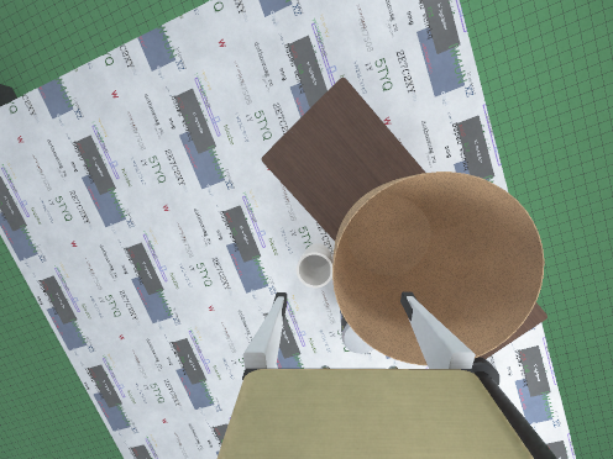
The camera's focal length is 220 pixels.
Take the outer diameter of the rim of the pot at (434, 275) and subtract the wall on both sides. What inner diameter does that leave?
241 mm.
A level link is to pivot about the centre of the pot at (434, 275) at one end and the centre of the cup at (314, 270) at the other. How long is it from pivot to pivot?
161 mm.
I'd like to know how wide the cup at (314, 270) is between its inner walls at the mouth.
60 mm.
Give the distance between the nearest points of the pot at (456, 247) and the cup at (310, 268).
14 mm.
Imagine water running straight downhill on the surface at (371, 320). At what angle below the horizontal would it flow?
86 degrees.
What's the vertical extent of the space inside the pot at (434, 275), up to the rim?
214 mm.
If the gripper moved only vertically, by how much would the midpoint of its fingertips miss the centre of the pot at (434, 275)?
113 mm.
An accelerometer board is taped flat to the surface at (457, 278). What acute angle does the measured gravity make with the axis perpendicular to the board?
80 degrees.
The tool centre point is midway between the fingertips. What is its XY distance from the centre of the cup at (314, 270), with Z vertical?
73 mm.
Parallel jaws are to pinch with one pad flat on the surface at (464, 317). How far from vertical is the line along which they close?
87 degrees.
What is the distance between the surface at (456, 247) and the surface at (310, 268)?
286 mm.
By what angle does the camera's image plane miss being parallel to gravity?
78 degrees.
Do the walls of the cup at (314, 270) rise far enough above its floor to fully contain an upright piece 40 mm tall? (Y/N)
Y.
